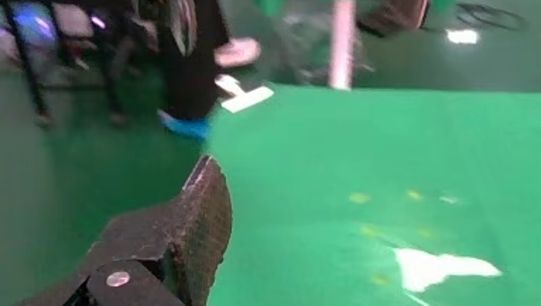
Input: How far does the camera sit from the spot at pixel <283, 106>? Answer in mm.
Output: 897 mm
Input: The spot at pixel <393, 126> and the spot at pixel <536, 254>: which of them is farther from the lens?
Output: the spot at pixel <393, 126>
Input: I want to know how far the spot at pixel <442, 277> is from the camera. Answer in mm.
Output: 648 mm
Input: How far from the camera would you say the spot at pixel <321, 145> is? Answer in mm.
Output: 829 mm
Input: Find the distance between the spot at pixel <78, 157> and the camera. Answer in mm.
Output: 1914 mm
